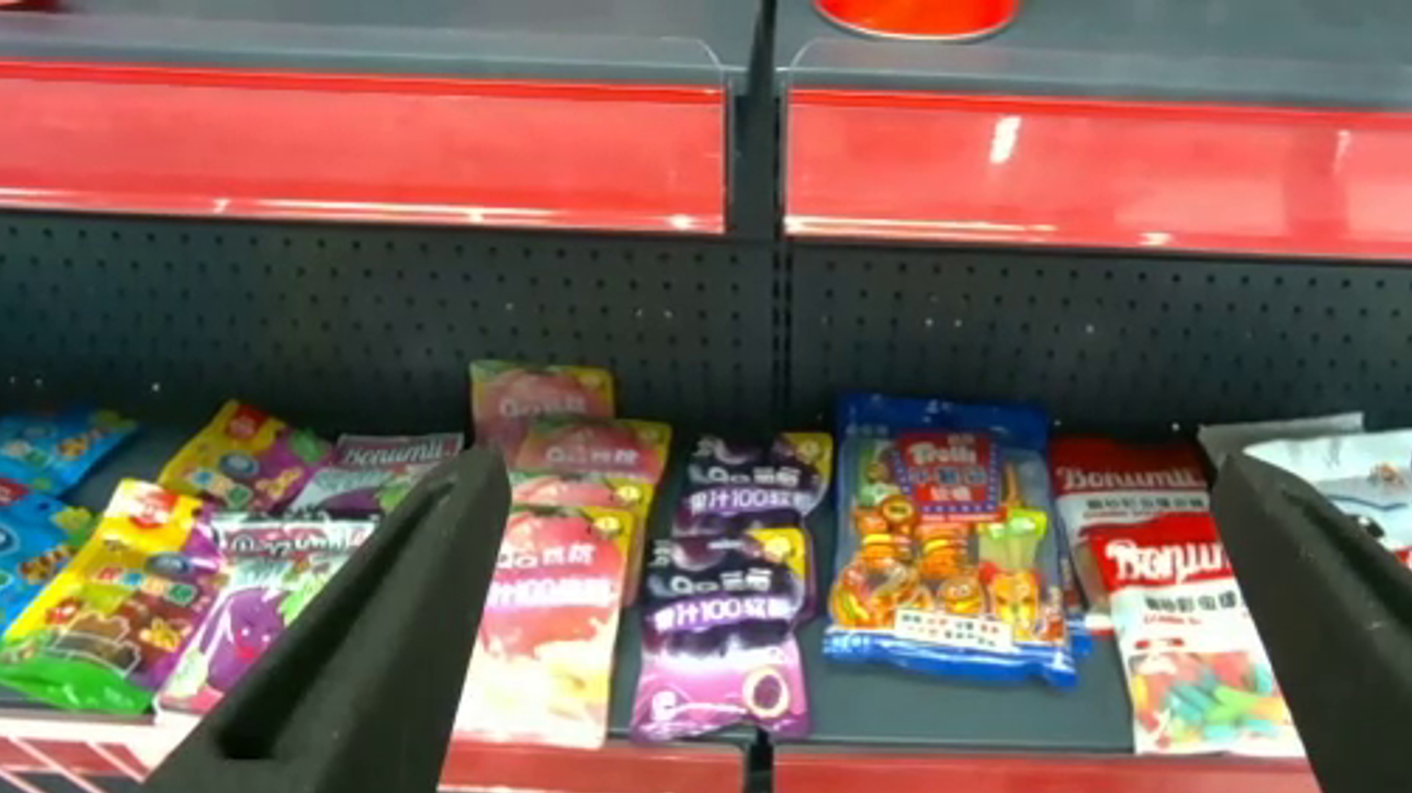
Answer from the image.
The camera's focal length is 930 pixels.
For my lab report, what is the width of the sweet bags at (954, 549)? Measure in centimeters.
15.1 cm
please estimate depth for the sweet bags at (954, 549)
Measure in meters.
0.617 m
